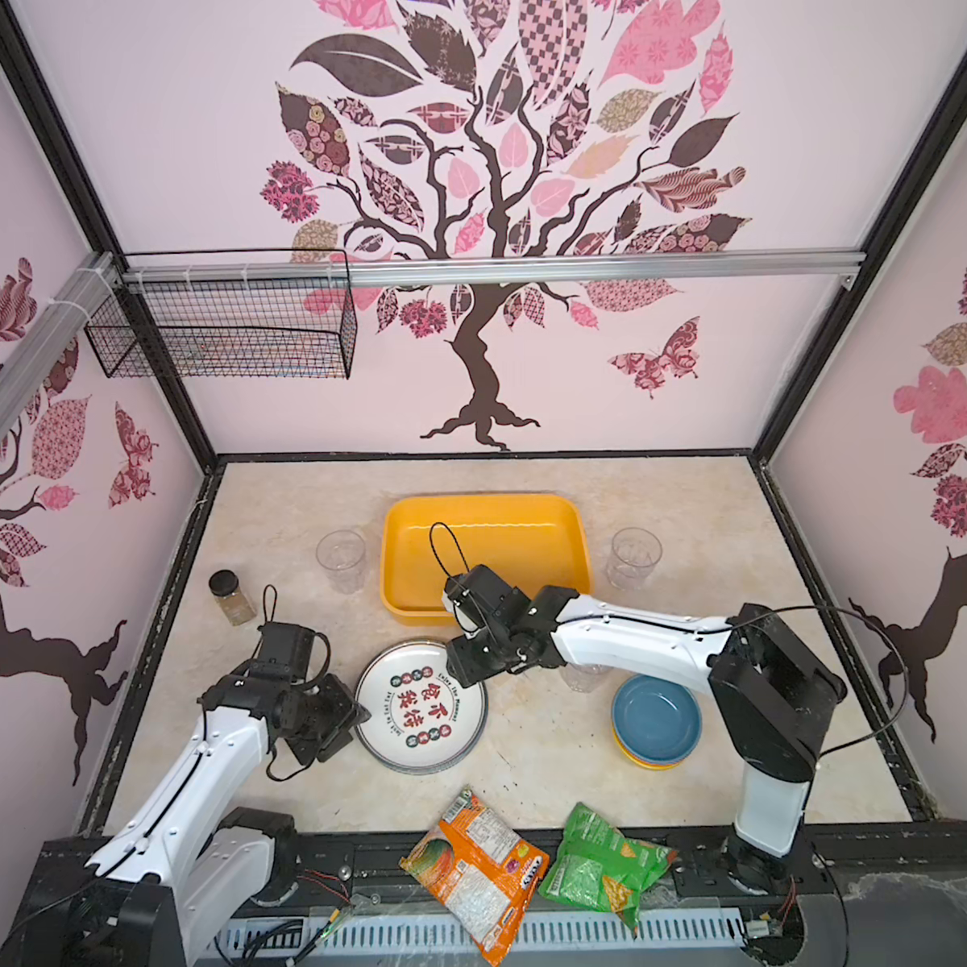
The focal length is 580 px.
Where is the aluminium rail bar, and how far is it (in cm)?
(85, 292), 82.5 cm
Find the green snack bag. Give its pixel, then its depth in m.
(597, 866), 0.710 m
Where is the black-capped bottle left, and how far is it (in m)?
(235, 607), 0.940 m
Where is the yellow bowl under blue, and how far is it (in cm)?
(647, 765), 79.1 cm
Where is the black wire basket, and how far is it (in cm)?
(305, 329), 81.7 cm
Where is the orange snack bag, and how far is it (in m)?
(480, 869), 0.734 m
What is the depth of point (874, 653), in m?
0.965
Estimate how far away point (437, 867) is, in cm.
73.8
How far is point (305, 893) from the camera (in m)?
0.741
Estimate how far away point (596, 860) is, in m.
0.719
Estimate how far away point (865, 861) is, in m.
0.773
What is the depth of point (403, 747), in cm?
83.9
